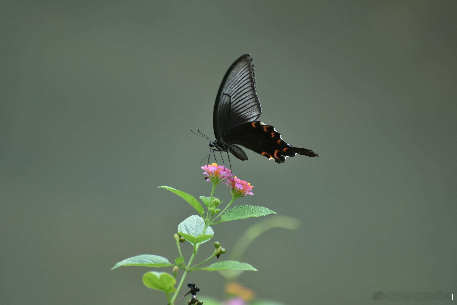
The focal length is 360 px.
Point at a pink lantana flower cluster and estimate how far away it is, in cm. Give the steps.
Location: (238, 187)
Edge pixels: (222, 182), (252, 192)
Apparent size = √((252 − 222)² + (192 − 182)²) = 32 px
Actual size ≈ 1.8 cm
Depth = focal length × actual size / apparent size = 360 × 1.8 / 32 = 20.2 cm
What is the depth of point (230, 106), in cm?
27.8
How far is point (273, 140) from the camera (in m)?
0.274
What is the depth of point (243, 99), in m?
0.276
